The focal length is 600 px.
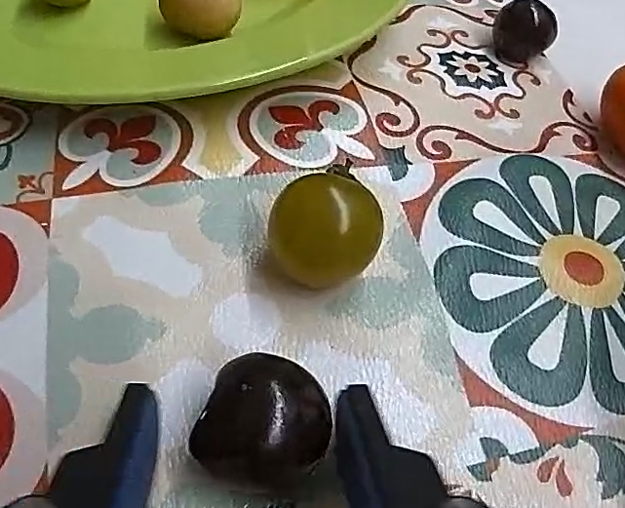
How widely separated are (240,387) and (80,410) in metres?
0.04

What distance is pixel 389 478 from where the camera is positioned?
9.3cm

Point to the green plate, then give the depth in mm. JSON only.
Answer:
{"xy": [19, 55], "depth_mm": 170}

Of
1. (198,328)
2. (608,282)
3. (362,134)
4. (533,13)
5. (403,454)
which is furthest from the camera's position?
(533,13)

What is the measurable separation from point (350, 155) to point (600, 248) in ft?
0.27

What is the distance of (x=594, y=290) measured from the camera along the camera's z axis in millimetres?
161

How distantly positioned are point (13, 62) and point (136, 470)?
135 mm

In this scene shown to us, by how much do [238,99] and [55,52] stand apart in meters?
0.06

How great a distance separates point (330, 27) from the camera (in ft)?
0.61

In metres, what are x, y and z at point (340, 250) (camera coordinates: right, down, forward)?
(0.006, -0.001, 0.136)

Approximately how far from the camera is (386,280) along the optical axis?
0.507 feet

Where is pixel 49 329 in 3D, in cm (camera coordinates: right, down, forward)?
(-6.3, 1.8, 13.4)

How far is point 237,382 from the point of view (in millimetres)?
114

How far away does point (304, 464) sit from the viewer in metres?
0.11

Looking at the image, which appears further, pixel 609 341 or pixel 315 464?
pixel 609 341

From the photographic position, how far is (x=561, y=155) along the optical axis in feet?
0.63

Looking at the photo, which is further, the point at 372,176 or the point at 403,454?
the point at 372,176

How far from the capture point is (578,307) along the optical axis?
15.6cm
